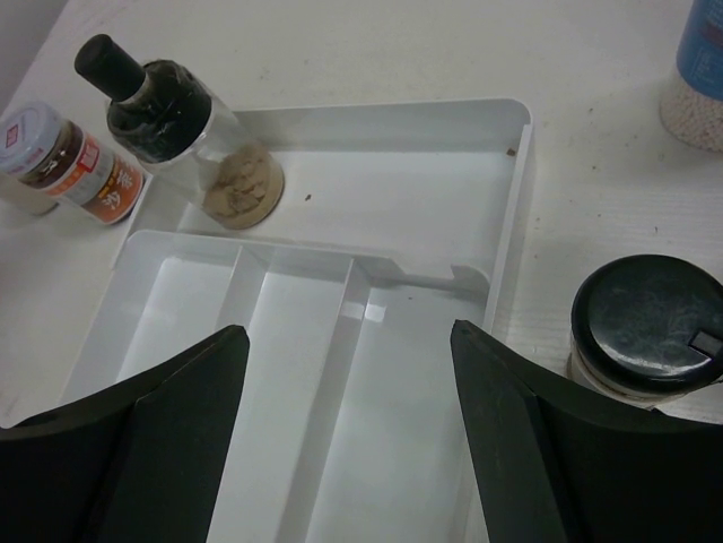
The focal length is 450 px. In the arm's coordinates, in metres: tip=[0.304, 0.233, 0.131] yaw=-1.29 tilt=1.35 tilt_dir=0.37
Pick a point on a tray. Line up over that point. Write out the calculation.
Tray: pixel (347, 287)
Going straight down, the gripper lands at: (431, 392)
Gap right in the image ≈ -0.035 m
Gap up in the image ≈ 0.055 m
Image right, in the arm's axes = (cos(yaw), sin(yaw)) = (cos(-1.29), sin(-1.29)) = (0.277, -0.961)
Image up, in the arm's axes = (-sin(yaw), cos(yaw)) = (0.961, 0.277)
Move = gap right · image right + gap up · image up = -0.035 · (0.277, -0.961) + 0.055 · (0.961, 0.277) = (0.043, 0.049) m
Goal = tip + move = (0.304, 0.233) + (0.043, 0.049) = (0.347, 0.282) m
Length of the move = √(0.043² + 0.049²) = 0.065 m
Lined up to begin with (within 0.02 m)? 0.065 ≥ 0.02, so no
